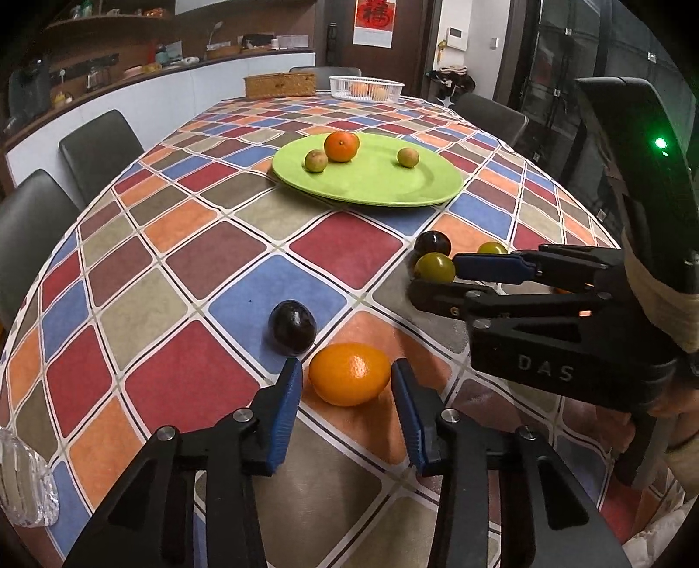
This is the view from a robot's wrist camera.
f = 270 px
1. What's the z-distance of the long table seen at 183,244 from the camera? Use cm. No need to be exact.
Around 20 centimeters.
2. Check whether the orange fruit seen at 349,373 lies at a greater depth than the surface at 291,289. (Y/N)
N
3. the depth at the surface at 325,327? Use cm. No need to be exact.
It's roughly 16 centimeters from the lens.
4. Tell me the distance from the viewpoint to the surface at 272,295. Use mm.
Roughly 170 millimeters.
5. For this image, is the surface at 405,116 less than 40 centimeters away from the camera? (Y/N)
N
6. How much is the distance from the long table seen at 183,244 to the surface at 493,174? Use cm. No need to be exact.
Close to 44 centimeters.
